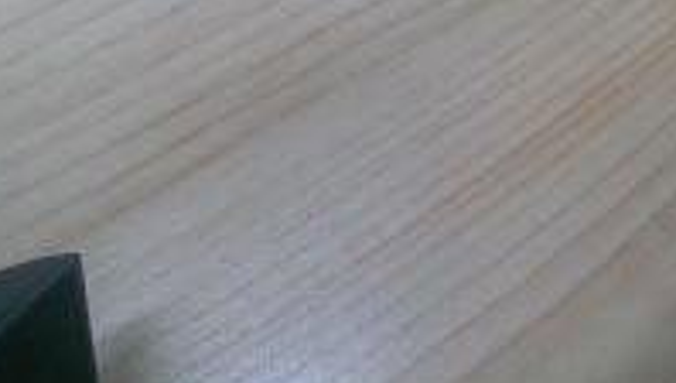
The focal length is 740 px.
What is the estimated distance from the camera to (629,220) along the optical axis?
0.355ft

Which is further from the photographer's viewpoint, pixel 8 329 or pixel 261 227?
pixel 261 227

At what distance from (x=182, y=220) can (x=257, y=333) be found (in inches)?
0.85

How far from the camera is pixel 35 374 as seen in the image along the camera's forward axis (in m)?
0.074

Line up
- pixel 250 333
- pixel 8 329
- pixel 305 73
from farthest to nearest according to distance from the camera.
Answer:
pixel 305 73 > pixel 250 333 > pixel 8 329

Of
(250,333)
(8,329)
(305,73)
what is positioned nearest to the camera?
(8,329)

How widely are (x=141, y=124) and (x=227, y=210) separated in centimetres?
2.2

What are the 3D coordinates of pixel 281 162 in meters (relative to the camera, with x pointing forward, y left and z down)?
(0.116, 0.009, -0.004)

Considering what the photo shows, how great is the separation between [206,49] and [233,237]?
36 mm

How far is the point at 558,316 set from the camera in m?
0.102

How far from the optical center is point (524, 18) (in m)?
0.128

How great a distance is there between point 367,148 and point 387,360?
3.4 centimetres

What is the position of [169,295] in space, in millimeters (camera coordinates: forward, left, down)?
(107, 24, 15)

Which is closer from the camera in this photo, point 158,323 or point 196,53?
point 158,323

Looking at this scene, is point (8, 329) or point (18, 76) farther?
point (18, 76)

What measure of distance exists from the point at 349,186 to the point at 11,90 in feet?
0.193

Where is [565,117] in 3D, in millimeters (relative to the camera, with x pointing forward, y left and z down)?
(118, -36, -12)

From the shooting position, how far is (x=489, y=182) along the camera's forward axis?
113mm

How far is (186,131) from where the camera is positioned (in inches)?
4.73

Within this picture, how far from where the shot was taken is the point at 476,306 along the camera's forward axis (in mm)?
103

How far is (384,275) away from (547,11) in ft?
0.186

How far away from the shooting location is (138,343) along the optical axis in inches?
4.07

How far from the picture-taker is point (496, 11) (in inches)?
5.07
